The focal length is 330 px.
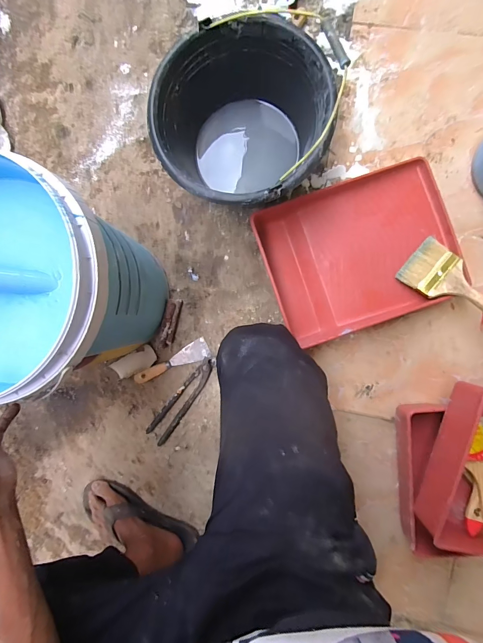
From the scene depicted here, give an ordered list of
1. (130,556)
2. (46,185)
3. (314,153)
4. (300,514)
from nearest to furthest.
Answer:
(46,185) → (300,514) → (314,153) → (130,556)

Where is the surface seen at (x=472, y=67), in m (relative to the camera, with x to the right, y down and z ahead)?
(0.471, -0.518, 0.677)

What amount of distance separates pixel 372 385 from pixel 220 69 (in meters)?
0.67

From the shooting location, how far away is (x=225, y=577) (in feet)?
1.38

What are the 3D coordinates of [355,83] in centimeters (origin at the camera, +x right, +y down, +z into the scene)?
(23.7, -49.7, 69.1)

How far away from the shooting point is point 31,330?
46.5 centimetres

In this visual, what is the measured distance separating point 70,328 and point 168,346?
0.35 m

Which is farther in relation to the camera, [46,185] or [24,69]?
[24,69]

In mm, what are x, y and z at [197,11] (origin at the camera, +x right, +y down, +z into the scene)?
(-98, -684, 732)

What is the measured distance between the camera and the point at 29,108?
764 millimetres

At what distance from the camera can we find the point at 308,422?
43.5 centimetres

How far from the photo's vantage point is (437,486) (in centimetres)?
55.6

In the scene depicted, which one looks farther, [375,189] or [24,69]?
[24,69]

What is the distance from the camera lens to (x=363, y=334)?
693 mm

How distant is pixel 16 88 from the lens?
0.77m

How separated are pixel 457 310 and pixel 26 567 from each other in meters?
0.80

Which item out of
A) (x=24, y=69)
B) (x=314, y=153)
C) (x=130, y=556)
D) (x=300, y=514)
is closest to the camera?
(x=300, y=514)

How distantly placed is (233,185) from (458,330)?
56.5 centimetres

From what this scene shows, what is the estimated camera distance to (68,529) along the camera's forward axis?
0.77 m

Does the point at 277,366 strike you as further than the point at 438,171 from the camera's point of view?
No

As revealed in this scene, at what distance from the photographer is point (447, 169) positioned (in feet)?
2.24

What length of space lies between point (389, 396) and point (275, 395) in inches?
14.77

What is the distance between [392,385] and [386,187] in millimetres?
400
